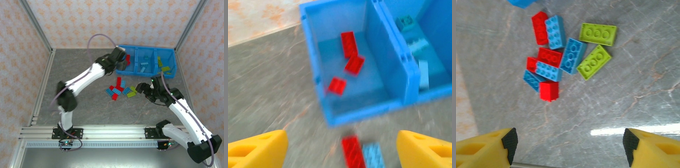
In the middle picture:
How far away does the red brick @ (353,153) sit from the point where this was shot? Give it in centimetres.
Around 26.9 cm
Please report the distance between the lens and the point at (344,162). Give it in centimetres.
Around 28.2 cm
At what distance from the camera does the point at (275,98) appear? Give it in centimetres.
Around 33.5 cm
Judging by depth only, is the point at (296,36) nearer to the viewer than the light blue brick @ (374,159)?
No
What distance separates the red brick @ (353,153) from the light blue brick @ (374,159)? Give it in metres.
Around 0.039 m
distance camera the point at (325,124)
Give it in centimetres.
Around 30.9 cm
